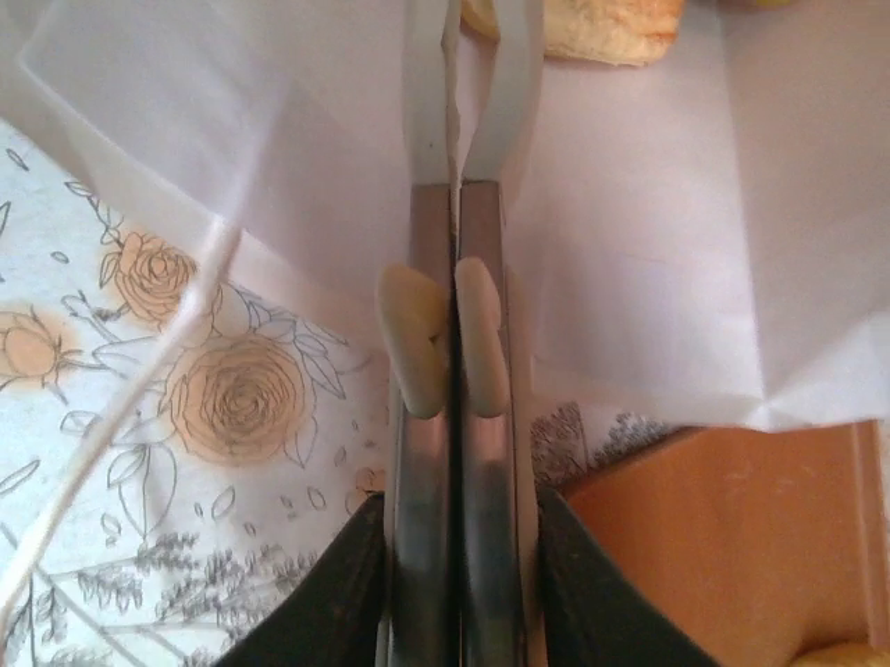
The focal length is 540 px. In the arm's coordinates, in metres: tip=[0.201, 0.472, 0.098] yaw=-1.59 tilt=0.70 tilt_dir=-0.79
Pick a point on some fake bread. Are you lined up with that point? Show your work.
Fake bread: at (584, 28)
Going straight down, the gripper lands at: (317, 445)
Gap right in the picture ≈ 0.095 m
Gap up in the picture ≈ 0.148 m
Picture right, in the arm's axes = (cos(yaw), sin(yaw)) = (cos(-1.59), sin(-1.59)) = (-0.019, -1.000)
Picture up, in the arm's axes = (-sin(yaw), cos(yaw)) = (1.000, -0.019)
Move = gap right × picture right + gap up × picture up = 0.095 × (-0.019, -1.000) + 0.148 × (1.000, -0.019) = (0.146, -0.098) m
New position = tip + move = (0.201, 0.472) + (0.146, -0.098) = (0.347, 0.374) m
Length of the move = √(0.146² + (-0.098)²) = 0.176 m
Lined up (within 0.02 m)? 0.176 ≥ 0.02, so no
